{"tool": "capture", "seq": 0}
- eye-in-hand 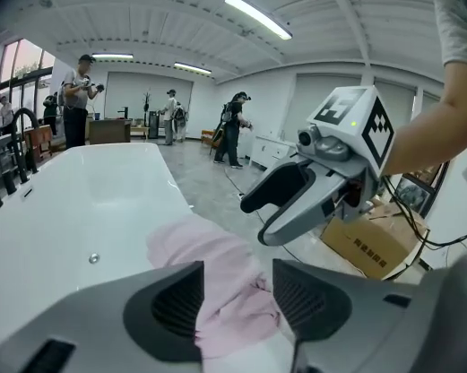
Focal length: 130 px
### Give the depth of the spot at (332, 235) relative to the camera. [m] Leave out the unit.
1.05

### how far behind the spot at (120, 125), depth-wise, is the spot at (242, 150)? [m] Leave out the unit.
2.89

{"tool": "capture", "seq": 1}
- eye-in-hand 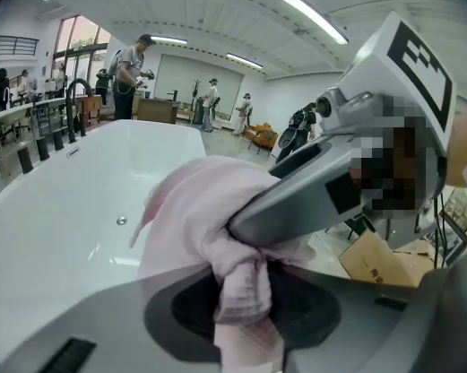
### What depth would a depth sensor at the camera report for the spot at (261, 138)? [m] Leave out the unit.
4.15

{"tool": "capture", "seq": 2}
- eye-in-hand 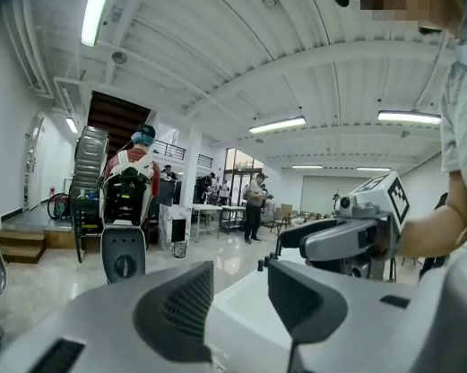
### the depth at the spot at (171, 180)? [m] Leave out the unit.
2.93

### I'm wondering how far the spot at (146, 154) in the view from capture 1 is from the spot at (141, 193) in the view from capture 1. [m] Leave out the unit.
0.37

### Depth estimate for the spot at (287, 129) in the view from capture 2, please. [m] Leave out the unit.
3.12

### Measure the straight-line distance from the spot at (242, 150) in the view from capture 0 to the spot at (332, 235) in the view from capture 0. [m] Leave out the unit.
3.63

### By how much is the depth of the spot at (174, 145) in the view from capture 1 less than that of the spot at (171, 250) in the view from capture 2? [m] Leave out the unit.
0.99

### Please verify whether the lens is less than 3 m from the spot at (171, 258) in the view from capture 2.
yes

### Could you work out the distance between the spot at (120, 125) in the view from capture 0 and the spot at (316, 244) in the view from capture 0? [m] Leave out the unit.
2.60

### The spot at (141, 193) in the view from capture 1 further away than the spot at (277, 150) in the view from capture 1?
no

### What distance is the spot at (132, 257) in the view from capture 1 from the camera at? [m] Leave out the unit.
0.56

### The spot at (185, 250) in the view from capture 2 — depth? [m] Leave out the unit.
2.07

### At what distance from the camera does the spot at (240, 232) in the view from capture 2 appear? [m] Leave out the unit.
4.01

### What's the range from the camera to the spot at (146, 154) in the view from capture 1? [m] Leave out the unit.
1.09

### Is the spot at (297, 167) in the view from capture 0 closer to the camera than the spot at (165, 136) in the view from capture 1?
yes

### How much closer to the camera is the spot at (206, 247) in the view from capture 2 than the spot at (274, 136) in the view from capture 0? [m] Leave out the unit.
0.77

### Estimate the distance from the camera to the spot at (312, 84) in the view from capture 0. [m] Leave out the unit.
2.36

